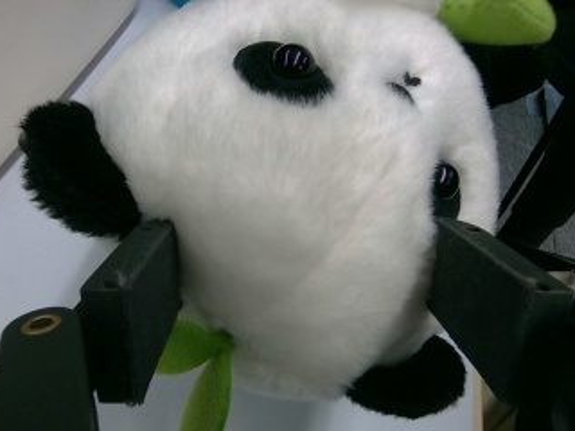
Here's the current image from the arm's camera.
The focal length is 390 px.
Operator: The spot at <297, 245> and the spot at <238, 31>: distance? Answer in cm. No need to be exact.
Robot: ~5 cm
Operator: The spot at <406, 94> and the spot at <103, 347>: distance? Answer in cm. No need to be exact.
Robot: ~8 cm
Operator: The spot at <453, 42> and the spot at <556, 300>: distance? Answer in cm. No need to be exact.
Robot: ~6 cm
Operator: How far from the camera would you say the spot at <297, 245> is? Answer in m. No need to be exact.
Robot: ~0.08 m
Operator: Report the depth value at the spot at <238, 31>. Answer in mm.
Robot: ~83 mm
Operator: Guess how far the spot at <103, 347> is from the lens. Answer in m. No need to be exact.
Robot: ~0.06 m
